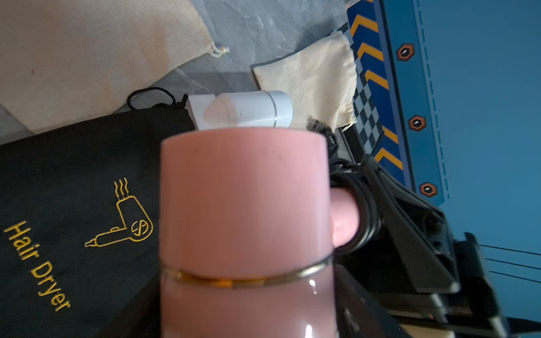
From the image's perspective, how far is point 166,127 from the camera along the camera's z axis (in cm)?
23.3

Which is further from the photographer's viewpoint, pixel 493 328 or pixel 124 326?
pixel 493 328

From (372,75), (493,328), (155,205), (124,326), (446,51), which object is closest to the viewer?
(124,326)

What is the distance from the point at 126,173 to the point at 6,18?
0.165 m

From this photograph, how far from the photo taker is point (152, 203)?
0.787ft

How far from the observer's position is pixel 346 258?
0.550 ft

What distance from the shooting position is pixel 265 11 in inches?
15.59

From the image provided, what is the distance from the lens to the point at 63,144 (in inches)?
7.29

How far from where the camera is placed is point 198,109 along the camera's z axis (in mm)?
254

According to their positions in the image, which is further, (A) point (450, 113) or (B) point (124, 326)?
(A) point (450, 113)

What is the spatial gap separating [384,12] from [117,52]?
0.728 meters

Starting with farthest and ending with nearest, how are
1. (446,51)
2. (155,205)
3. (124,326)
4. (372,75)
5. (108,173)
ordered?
(372,75) → (446,51) → (155,205) → (108,173) → (124,326)

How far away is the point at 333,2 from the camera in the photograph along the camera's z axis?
579mm

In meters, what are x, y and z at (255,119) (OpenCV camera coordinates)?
(-0.022, -0.064, 0.286)

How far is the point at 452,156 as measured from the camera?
637 mm

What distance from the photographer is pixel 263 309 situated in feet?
0.206

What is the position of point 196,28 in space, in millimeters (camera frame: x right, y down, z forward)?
(-107, -189, 284)

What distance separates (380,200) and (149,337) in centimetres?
13.6

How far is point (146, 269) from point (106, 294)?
4.1 centimetres

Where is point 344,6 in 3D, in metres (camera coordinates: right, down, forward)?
(0.215, -0.451, 0.621)

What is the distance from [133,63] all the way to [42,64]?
0.268ft

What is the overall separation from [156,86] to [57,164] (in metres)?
0.133

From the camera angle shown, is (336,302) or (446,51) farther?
(446,51)
